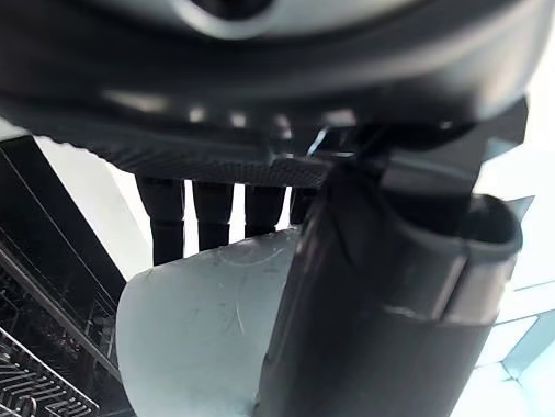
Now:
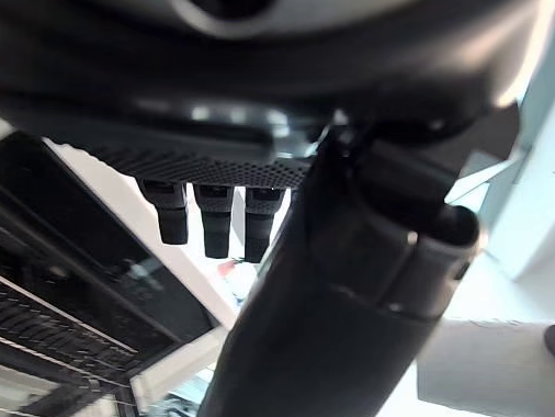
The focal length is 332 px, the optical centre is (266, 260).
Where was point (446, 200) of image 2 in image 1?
on the gripper
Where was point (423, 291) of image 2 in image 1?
on the gripper
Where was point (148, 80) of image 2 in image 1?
on the gripper
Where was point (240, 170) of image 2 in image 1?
on the gripper
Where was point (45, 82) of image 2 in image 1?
on the gripper
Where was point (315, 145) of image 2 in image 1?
on the gripper
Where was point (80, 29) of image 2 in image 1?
on the gripper
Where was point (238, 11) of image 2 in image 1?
on the gripper
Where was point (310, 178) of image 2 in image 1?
on the gripper
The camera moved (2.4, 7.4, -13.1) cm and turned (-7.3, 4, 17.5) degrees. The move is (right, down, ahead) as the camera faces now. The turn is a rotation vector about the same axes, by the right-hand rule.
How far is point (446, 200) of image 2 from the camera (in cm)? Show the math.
Same point in image 1: it moves with the camera, so can't triangulate
Depth ≈ 5.5 cm
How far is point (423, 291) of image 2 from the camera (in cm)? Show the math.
Same point in image 1: it moves with the camera, so can't triangulate
Depth ≈ 5.4 cm
